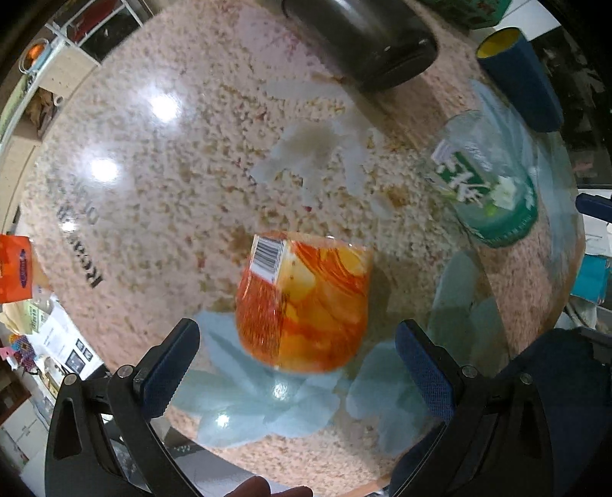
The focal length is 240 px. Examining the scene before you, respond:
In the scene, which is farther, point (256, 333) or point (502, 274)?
point (502, 274)

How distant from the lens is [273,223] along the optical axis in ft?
0.474

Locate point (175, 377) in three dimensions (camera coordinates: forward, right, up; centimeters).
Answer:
(7.9, -5.4, -5.3)

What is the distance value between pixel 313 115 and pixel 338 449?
0.304 metres

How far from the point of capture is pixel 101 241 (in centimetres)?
13.5

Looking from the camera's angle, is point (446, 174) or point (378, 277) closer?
point (446, 174)

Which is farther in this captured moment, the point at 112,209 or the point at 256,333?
the point at 112,209

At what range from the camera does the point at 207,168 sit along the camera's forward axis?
13.6 centimetres

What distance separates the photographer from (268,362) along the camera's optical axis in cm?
9.2

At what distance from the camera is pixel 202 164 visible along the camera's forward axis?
0.443 ft

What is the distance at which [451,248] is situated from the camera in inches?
6.16

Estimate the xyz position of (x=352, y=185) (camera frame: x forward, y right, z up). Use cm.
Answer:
(14.4, 3.3, 4.4)

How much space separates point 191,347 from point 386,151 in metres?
0.166

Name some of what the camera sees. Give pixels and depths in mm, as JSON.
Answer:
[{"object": "orange cup", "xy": [304, 302], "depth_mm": 88}]

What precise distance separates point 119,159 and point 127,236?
2.38 inches

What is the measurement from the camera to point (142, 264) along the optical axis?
0.463 ft

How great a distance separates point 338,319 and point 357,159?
104 millimetres

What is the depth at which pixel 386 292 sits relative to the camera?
15.7 cm
